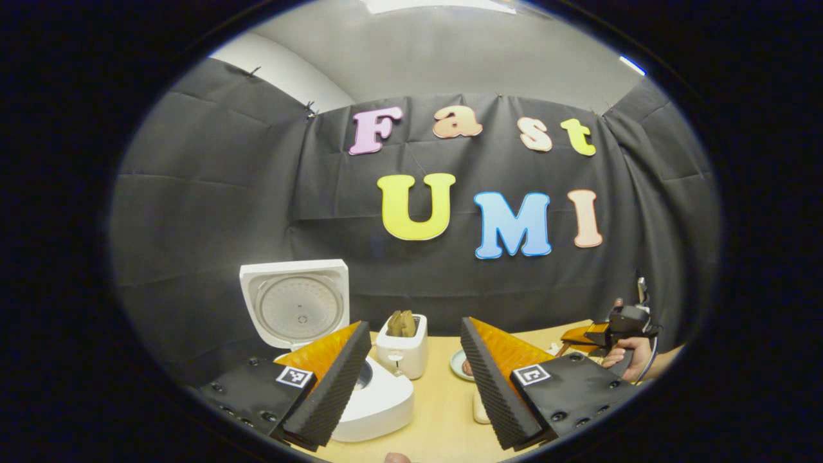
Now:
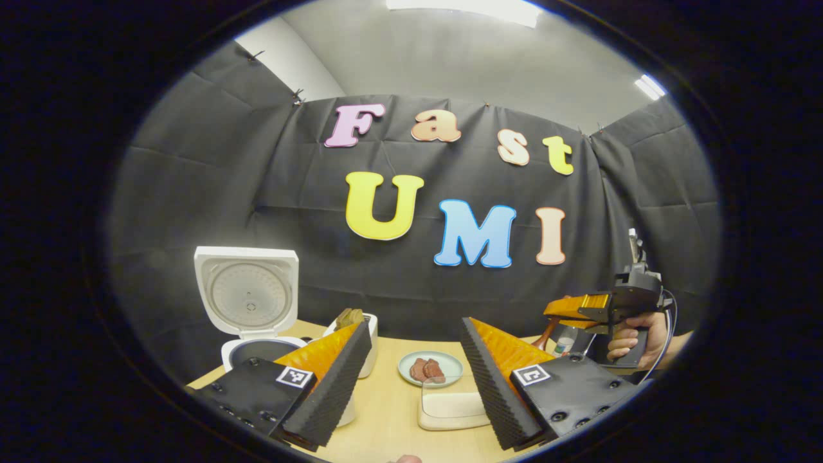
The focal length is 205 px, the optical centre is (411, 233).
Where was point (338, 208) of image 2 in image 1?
[374, 214]
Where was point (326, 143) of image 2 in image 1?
[351, 151]
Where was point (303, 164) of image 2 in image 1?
[331, 175]
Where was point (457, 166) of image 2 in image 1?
[484, 159]
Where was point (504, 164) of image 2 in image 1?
[529, 152]
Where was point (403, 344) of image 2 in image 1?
[452, 342]
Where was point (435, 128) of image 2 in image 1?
[456, 124]
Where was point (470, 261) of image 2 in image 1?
[511, 251]
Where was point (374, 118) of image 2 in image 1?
[393, 121]
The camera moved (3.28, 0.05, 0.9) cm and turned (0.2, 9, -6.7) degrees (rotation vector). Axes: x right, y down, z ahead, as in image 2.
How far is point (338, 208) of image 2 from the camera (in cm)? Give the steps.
In image 1: (374, 214)
Lens distortion: small
Without the rotation = (374, 214) rotated by (-0.2, -9, 6.7) degrees = (342, 208)
Parallax in x = 342 - 338 = 4 px, too small to triangulate
Depth by eye ≈ 89.2 cm
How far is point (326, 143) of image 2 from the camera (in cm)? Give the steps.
In image 1: (351, 151)
Lens distortion: too large to triangulate
Depth by eye ≈ 94.8 cm
